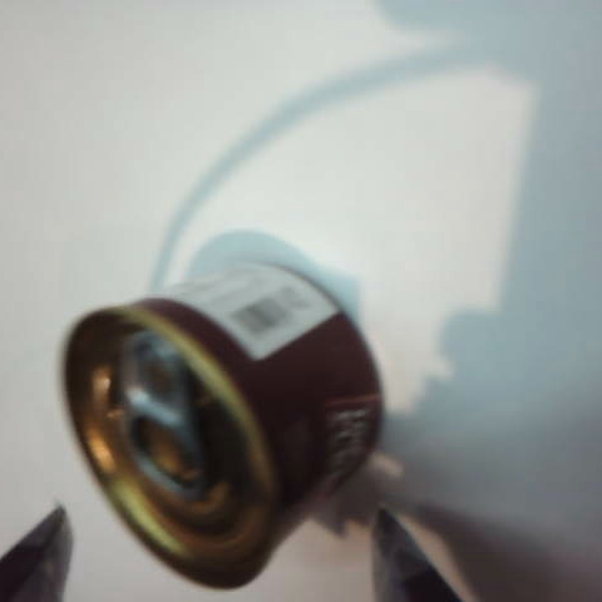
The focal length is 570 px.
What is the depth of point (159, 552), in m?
0.114
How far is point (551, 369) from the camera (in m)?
0.089
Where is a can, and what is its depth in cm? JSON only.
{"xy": [177, 381], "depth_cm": 9.8}
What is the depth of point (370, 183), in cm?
9.8
